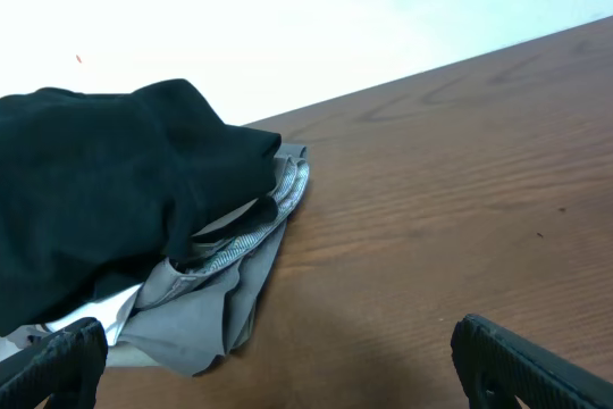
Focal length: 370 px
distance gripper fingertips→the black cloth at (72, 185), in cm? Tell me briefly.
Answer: About 16.8 centimeters straight-line.
